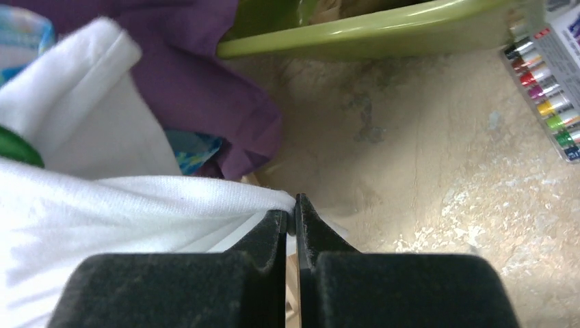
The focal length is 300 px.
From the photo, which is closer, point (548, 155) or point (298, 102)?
point (548, 155)

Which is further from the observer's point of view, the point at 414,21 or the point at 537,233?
the point at 537,233

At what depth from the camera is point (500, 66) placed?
232 mm

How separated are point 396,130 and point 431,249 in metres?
0.122

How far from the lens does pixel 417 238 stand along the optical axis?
0.295 metres

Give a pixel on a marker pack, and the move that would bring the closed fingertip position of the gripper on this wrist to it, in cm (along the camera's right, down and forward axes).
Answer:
(548, 102), offset (18.4, -6.3, 6.2)

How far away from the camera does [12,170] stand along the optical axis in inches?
3.96

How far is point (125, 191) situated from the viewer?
0.373 feet

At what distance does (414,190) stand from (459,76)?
11.0 cm

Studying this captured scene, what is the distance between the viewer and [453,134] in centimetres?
26.1

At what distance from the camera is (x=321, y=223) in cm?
10.2

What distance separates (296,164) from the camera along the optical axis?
382 mm

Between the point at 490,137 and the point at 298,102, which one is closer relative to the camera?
the point at 490,137

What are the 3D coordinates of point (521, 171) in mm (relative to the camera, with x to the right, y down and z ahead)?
(180, 2, 233)

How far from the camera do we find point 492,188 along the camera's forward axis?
247 millimetres

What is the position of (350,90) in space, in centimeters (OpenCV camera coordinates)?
(5.9, -8.4, 31.9)

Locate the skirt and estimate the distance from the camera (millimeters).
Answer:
(103, 206), 111 millimeters

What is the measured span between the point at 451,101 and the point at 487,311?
0.875 feet

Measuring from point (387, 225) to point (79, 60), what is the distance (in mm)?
288
